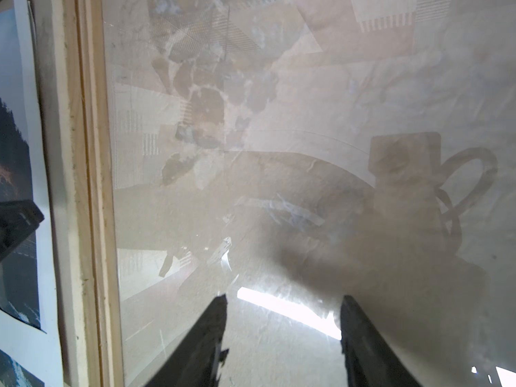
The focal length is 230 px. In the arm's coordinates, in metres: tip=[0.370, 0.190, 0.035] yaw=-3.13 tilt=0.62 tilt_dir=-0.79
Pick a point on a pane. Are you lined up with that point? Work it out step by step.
Pane: at (313, 102)
Going straight down, the gripper lands at: (297, 292)
Gap right in the picture ≈ 0.009 m
Gap up in the picture ≈ 0.082 m
Picture right, in the arm's axes = (cos(yaw), sin(yaw)) = (cos(-3.13), sin(-3.13)) = (-1.000, -0.012)
Picture up, in the arm's axes = (-sin(yaw), cos(yaw)) = (0.012, -1.000)
Move = gap right × picture right + gap up × picture up = 0.009 × (-1.000, -0.012) + 0.082 × (0.012, -1.000) = (-0.008, -0.082) m
New position = tip + move = (0.370, 0.190) + (-0.008, -0.082) = (0.362, 0.108) m
Distance to move = √((-0.008)² + (-0.082)²) = 0.082 m
Lined up (within 0.02 m)? 0.082 ≥ 0.02, so no
